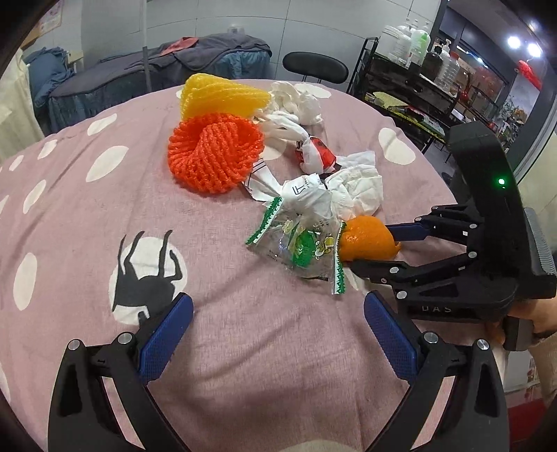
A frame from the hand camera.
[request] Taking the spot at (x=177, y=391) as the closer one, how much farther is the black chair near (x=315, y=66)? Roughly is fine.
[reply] 68 cm, approximately.
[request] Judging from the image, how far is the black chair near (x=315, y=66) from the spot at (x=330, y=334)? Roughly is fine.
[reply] Straight line: 107 cm.
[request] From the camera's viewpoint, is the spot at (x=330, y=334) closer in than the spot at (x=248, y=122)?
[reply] yep
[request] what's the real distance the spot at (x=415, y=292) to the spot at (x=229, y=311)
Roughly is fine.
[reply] They're about 12 cm apart.
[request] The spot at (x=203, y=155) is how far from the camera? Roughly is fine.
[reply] Depth: 16 cm.
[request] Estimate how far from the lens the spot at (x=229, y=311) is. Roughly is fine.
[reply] 12 cm, roughly.
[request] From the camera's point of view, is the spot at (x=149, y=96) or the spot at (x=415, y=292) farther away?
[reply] The spot at (x=149, y=96) is the more distant one.
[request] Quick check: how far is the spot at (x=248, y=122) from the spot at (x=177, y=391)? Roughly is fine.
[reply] Just about 21 cm.
